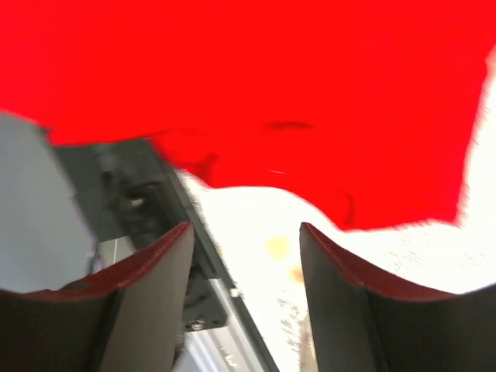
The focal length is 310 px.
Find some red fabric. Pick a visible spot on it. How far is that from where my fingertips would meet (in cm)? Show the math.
Where the fingertips would meet: pixel (245, 228), depth ≈ 14.9 cm
Red fabric: pixel (339, 104), depth ≈ 25.3 cm
Ahead = object depth - fingertip depth = 25.3 - 14.9 = 10.4 cm
Right of the fingertips ≈ 7.8 cm
Down from the fingertips ≈ -9.0 cm
Distance = √(ahead² + right² + down²) = √(10.4² + 7.8² + (-9.0)²) = 15.8 cm
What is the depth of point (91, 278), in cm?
8.0
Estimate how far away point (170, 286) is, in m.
0.107
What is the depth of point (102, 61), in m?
0.273
